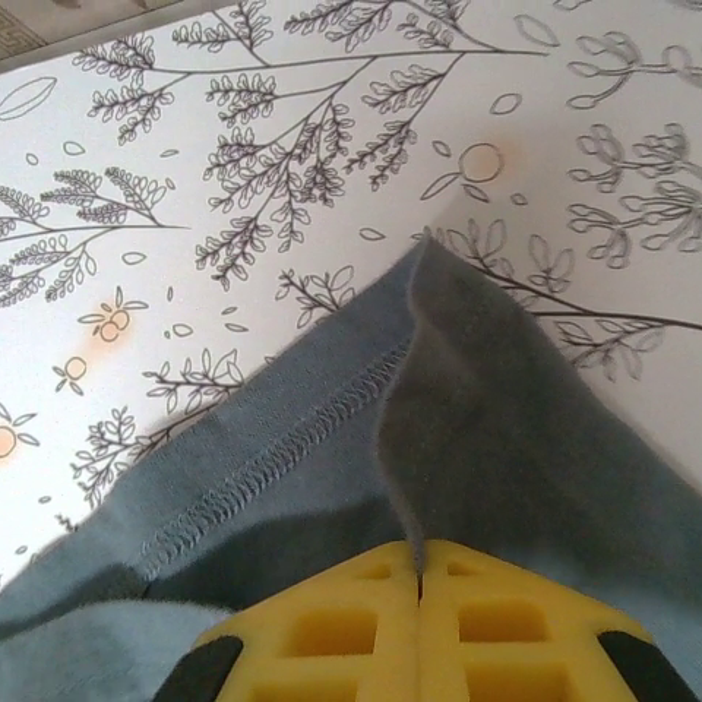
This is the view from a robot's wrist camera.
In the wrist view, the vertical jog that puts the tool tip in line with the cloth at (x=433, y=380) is 0.020 meters up.
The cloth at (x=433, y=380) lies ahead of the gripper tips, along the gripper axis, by 0.028 meters.
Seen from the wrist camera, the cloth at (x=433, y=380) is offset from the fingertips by 0.003 meters right.
